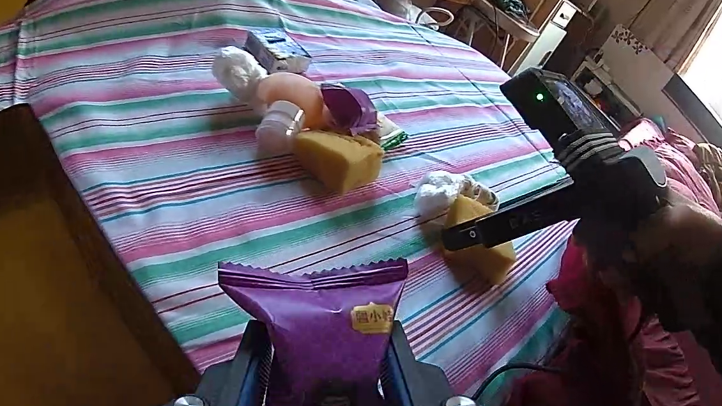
Operator: If two balls were rolled at equal speed straight from the camera, one to the yellow sponge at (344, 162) and one to the purple snack packet at (330, 321), which object would be hit first, the yellow sponge or the purple snack packet at (330, 321)?
Robot: The purple snack packet.
Operator: Were both items moved onto the same ray from the camera without changing their distances, which would be the occluder, the purple snack packet at (330, 321) or the yellow sponge?
Robot: The purple snack packet.
